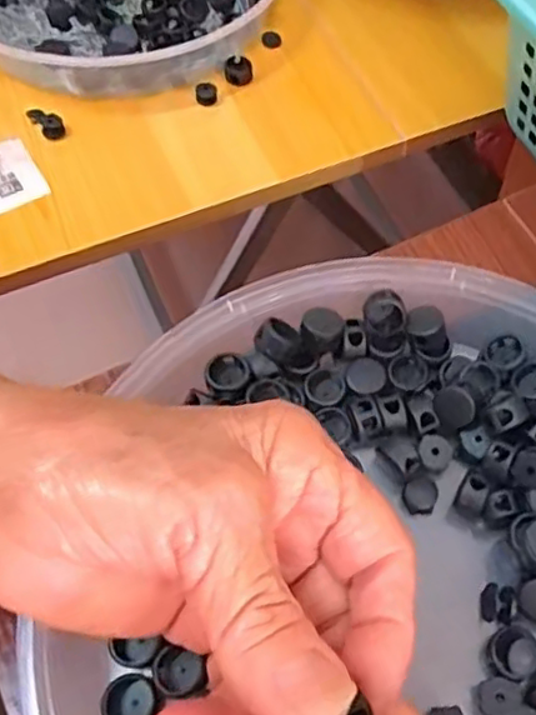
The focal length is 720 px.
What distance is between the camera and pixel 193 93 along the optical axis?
1.467 ft

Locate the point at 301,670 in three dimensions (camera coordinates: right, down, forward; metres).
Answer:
(0.008, 0.069, 0.159)

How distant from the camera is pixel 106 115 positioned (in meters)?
0.441

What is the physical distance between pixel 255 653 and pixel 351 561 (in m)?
0.038

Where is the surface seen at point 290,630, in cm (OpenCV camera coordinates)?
(0.6, 6.3, 16.6)

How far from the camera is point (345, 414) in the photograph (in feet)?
0.914

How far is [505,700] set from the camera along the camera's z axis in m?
0.230

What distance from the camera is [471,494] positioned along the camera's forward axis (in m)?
0.258

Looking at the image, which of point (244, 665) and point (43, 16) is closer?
point (244, 665)

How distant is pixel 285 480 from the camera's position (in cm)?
18.6

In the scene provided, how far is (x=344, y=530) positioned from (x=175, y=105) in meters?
0.333

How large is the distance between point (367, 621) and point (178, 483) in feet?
0.200

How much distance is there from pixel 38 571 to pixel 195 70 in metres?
0.355

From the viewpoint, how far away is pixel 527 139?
1.182 ft

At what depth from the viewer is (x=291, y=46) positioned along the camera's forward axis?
47.3 centimetres

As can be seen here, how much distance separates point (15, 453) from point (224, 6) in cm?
38.9

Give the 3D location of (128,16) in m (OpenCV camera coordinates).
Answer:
(-0.087, -0.219, 0.476)

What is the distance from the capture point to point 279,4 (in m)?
0.467

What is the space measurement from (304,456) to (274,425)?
0.012 m
